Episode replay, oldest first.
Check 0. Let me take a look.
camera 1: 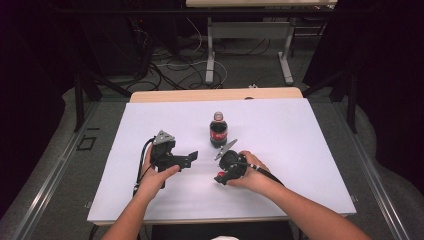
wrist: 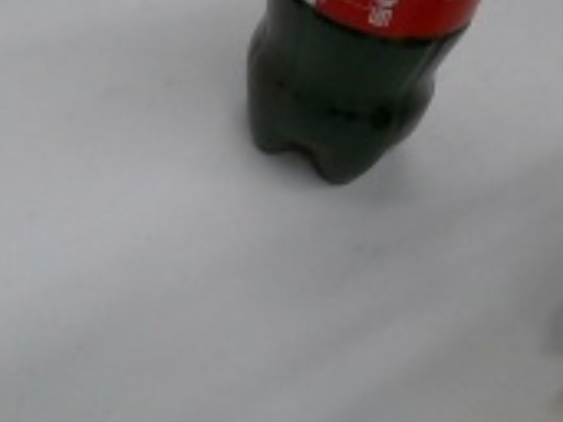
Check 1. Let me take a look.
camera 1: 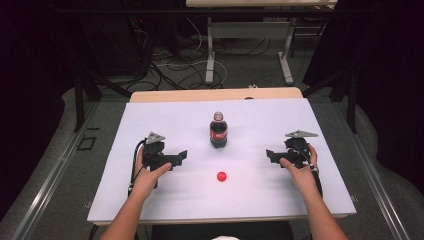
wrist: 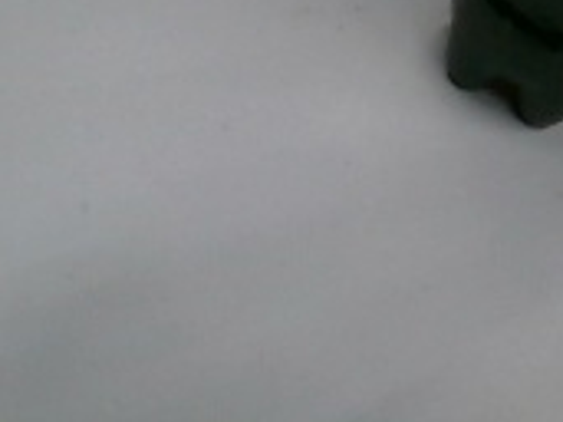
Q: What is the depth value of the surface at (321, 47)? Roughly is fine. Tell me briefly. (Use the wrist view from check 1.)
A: Depth: 9 in.
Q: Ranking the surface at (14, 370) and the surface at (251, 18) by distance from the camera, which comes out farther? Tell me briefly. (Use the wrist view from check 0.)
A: It's the surface at (251, 18).
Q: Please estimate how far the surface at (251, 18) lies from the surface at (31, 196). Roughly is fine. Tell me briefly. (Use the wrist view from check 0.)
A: Best guess: 5 in.
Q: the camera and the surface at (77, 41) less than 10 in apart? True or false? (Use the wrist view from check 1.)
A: True.
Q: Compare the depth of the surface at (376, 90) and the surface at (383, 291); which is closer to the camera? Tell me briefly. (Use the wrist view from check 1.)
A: It's the surface at (383, 291).
